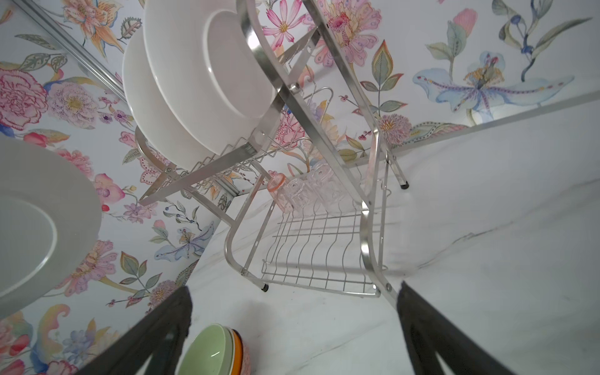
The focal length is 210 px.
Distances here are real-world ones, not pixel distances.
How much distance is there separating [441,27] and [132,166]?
0.94 m

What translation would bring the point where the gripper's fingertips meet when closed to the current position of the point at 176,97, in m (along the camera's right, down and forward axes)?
(-0.104, -0.118, 0.097)

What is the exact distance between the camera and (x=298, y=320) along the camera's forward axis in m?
0.41

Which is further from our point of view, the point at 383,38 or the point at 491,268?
the point at 383,38

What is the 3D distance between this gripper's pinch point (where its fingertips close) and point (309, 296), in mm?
372

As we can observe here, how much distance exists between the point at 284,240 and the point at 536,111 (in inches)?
22.58

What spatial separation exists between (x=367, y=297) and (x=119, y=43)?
90.1 centimetres

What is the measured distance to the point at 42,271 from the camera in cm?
22.7

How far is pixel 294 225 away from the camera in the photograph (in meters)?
0.59

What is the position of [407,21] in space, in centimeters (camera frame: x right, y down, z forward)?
(21.5, -27.0, 38.8)

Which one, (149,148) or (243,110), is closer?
(243,110)

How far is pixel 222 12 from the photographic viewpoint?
0.730 feet

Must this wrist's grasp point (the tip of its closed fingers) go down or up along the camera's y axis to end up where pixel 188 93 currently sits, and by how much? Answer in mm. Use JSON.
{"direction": "up", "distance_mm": 124}

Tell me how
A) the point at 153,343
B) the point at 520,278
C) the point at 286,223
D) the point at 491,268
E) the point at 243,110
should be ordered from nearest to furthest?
the point at 153,343 < the point at 243,110 < the point at 520,278 < the point at 491,268 < the point at 286,223

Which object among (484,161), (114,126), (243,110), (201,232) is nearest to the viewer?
(243,110)

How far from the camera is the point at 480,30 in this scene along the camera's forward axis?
14.32 inches

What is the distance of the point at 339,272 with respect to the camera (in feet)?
1.36

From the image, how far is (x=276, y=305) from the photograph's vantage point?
1.500ft

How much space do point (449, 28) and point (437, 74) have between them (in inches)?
3.09

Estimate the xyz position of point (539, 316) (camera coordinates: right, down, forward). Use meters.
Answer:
(0.276, 0.145, 0.234)

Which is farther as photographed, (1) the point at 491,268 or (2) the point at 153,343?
(1) the point at 491,268

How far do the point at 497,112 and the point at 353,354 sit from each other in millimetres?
509

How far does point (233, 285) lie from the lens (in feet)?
1.93

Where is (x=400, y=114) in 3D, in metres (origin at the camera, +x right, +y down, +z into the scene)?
(0.264, -0.144, 0.511)

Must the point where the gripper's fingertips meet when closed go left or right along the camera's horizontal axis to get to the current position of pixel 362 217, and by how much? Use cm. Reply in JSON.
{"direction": "right", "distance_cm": 9.2}

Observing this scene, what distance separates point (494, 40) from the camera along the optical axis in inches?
14.45

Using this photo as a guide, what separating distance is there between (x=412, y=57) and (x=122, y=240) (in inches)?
37.23
